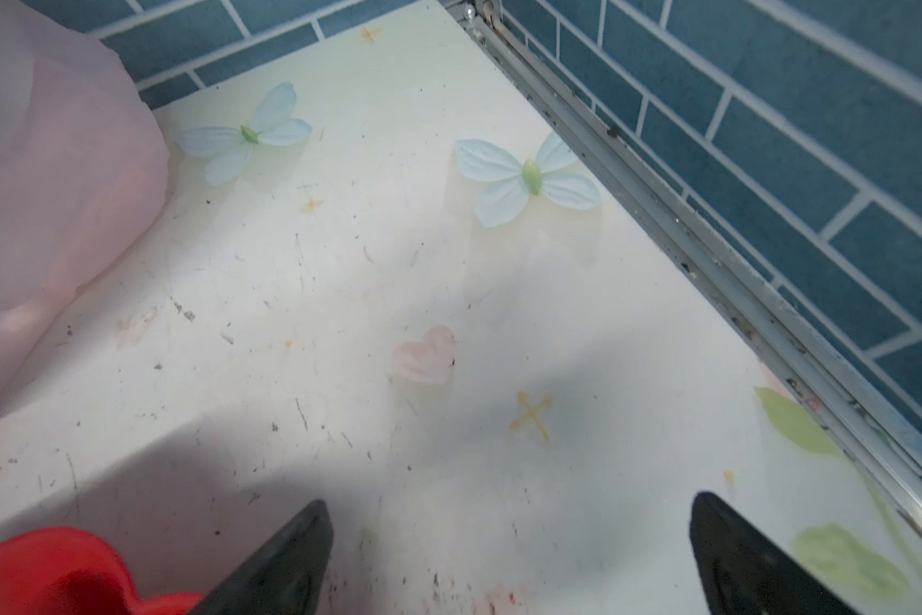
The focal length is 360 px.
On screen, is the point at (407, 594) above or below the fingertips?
Below

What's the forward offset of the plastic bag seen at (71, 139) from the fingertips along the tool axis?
About 169 mm

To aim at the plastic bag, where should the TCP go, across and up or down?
258 mm left, 71 mm up

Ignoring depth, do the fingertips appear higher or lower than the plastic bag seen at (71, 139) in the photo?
Lower

